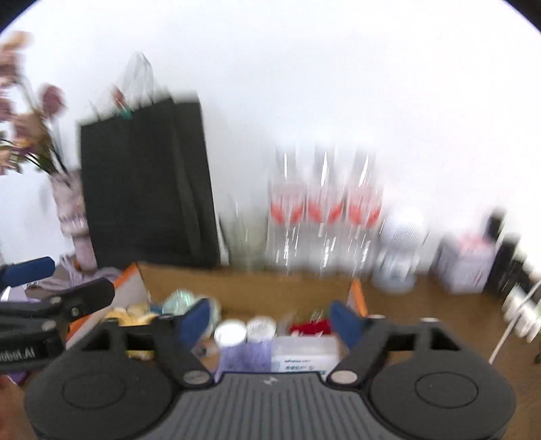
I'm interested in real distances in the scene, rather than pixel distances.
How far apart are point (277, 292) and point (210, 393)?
0.909ft

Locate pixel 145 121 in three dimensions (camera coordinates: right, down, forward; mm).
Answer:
(-196, -190, 319)

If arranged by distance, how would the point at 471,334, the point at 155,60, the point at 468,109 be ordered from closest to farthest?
1. the point at 471,334
2. the point at 468,109
3. the point at 155,60

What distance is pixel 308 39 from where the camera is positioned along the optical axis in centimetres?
31.2

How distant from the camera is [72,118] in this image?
1.441ft

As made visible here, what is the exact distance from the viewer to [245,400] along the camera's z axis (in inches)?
1.91

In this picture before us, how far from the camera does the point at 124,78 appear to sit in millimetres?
384

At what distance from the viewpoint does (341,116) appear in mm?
363

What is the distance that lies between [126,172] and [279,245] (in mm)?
294

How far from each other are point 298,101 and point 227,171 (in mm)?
178

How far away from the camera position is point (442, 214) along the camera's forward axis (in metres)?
0.39

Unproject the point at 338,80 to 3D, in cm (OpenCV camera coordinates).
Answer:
(10.8, -26.7, 33.8)

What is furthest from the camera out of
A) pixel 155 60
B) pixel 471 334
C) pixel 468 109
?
pixel 155 60

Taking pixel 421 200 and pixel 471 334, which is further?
pixel 421 200

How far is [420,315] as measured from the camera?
0.33 metres

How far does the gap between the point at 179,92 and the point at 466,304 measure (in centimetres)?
64.4

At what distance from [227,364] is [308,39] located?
19.32 inches

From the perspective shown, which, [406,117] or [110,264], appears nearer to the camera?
[406,117]

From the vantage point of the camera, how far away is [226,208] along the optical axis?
47.2 cm

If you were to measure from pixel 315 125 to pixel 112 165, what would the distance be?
0.35 metres

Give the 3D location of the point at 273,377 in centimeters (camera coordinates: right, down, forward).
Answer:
(0.0, 3.3, 5.7)

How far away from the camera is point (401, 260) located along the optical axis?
15.33 inches
